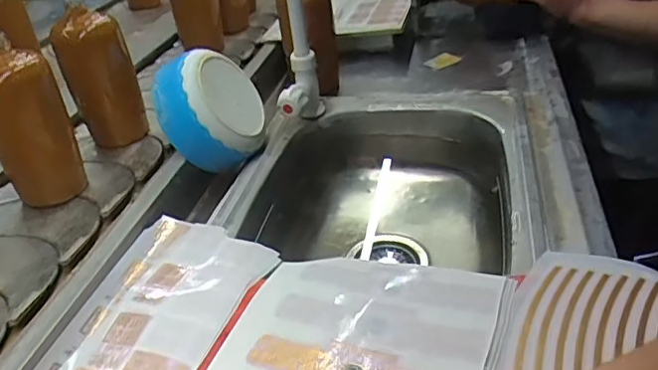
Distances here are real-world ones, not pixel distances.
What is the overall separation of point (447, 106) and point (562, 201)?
0.919ft

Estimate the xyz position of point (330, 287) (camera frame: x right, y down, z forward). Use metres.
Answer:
(0.001, 0.092, 0.506)

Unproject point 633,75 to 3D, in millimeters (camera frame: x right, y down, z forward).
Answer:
(543, -196, 1010)

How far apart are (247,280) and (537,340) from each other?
25.9 cm

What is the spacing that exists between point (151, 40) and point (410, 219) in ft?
1.978

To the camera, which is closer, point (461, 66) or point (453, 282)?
point (453, 282)

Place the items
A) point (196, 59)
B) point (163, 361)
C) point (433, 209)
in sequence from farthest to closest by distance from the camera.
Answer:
point (433, 209) > point (196, 59) > point (163, 361)

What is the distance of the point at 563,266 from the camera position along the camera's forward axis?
50.6 centimetres

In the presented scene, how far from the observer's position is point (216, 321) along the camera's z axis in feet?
1.637

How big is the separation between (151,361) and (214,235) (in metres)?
0.171

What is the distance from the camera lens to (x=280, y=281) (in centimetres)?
52.1

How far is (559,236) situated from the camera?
1.833 feet

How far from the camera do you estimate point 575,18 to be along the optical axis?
3.324 feet

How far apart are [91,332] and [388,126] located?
509mm

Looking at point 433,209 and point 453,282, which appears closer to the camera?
point 453,282

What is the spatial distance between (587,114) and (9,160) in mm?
943

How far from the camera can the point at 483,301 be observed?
48.3 cm

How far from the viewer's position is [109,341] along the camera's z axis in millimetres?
494

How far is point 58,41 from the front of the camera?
2.273ft

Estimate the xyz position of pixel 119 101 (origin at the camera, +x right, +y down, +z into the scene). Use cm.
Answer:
(-27.5, -10.9, 74.4)

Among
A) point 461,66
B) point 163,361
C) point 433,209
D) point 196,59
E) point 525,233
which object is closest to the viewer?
point 163,361

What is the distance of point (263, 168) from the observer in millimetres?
746

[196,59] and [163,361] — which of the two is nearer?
[163,361]
